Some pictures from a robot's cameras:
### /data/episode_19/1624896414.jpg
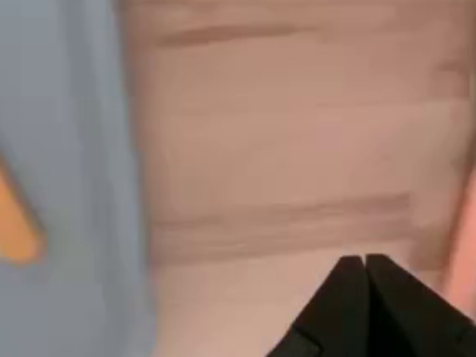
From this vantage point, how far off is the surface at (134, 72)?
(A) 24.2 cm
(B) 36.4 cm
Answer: (A) 24.2 cm
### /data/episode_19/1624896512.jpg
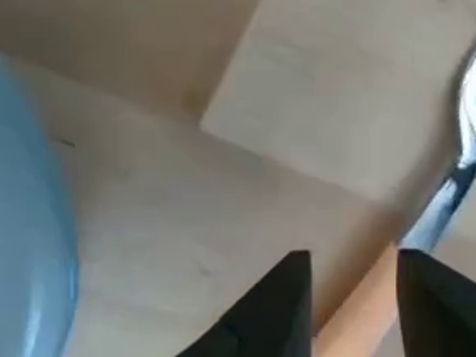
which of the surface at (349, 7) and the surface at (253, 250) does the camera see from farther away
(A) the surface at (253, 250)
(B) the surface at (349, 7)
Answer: (A) the surface at (253, 250)
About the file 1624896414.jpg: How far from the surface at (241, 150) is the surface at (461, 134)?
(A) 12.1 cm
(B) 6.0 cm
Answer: (A) 12.1 cm
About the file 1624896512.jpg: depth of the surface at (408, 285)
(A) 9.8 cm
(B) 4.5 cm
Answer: (A) 9.8 cm
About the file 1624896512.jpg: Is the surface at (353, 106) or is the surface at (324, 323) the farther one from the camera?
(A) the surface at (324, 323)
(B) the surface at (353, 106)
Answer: (A) the surface at (324, 323)
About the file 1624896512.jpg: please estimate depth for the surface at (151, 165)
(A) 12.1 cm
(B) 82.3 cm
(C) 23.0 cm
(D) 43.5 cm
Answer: (A) 12.1 cm
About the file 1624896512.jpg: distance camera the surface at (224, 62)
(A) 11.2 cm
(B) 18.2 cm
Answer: (A) 11.2 cm
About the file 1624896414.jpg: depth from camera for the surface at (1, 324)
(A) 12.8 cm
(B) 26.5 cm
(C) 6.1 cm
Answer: (B) 26.5 cm
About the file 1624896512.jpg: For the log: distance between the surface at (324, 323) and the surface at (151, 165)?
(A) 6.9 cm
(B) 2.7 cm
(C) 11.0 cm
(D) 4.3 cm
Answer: (A) 6.9 cm
